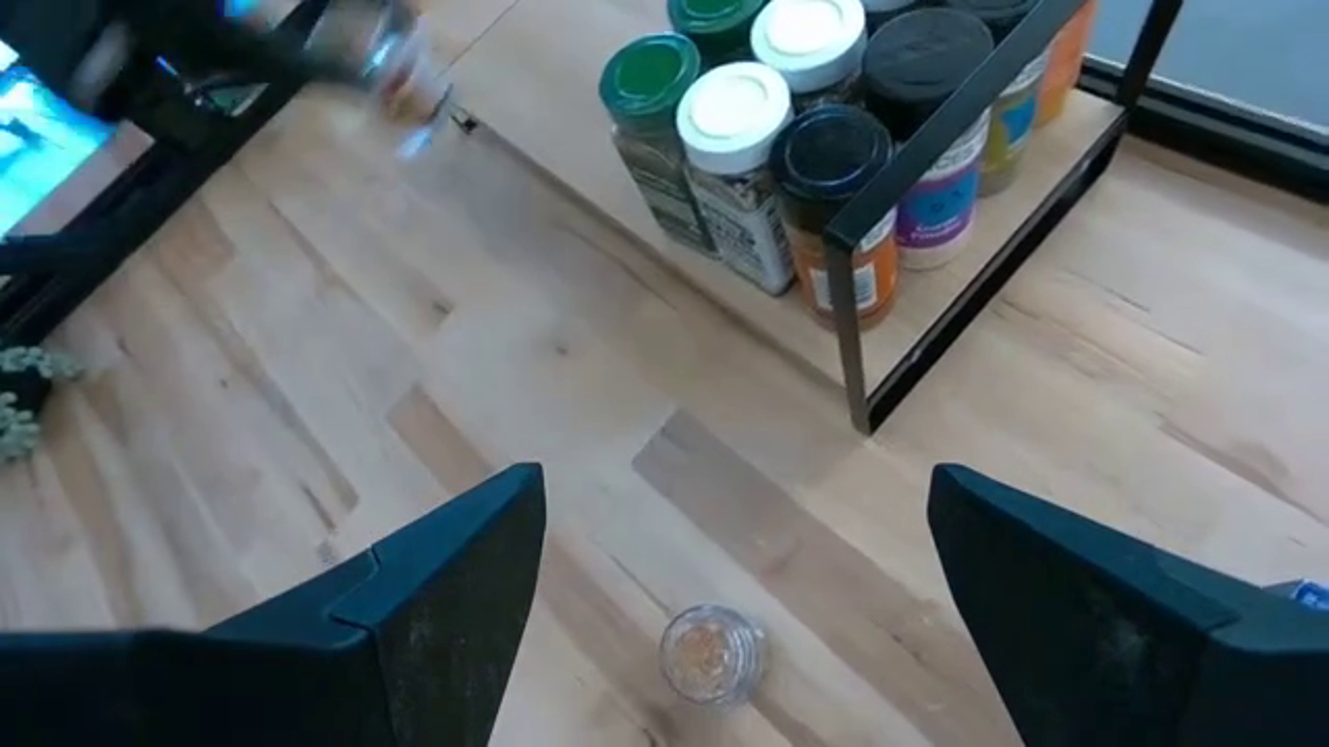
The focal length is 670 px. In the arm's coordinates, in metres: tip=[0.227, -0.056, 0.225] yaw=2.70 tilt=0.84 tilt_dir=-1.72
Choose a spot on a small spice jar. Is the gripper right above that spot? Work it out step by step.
Small spice jar: pixel (800, 52)
Going straight down, the gripper lands at: (856, 619)
Gap right in the image ≈ 0.011 m, ignoring height (the point only appears left of the landing spot because of the viewpoint)
Gap up in the image ≈ 0.193 m
Image right, in the arm's axes = (cos(yaw), sin(yaw)) = (cos(2.70), sin(2.70)) = (-0.904, 0.427)
Image up, in the arm's axes = (-sin(yaw), cos(yaw)) = (-0.427, -0.904)
Move = gap right · image right + gap up · image up = 0.011 · (-0.904, 0.427) + 0.193 · (-0.427, -0.904) = (-0.092, -0.170) m
Goal = tip + move = (0.227, -0.056) + (-0.092, -0.170) = (0.135, -0.226) m
Distance to move = √((-0.092)² + (-0.170)²) = 0.193 m
Lined up (within 0.02 m)? 0.193 ≥ 0.02, so no
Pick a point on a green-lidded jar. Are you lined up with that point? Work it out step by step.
Green-lidded jar: pixel (653, 69)
Going straight down, the gripper lands at: (856, 619)
Gap right in the image ≈ -0.049 m
Gap up in the image ≈ 0.205 m
Image right, in the arm's axes = (cos(yaw), sin(yaw)) = (cos(2.70), sin(2.70)) = (-0.904, 0.427)
Image up, in the arm's axes = (-sin(yaw), cos(yaw)) = (-0.427, -0.904)
Move = gap right · image right + gap up · image up = -0.049 · (-0.904, 0.427) + 0.205 · (-0.427, -0.904) = (-0.043, -0.206) m
Goal = tip + move = (0.227, -0.056) + (-0.043, -0.206) = (0.184, -0.262) m
Distance to move = √((-0.043)² + (-0.206)²) = 0.210 m
Lined up (within 0.02 m)? 0.210 ≥ 0.02, so no
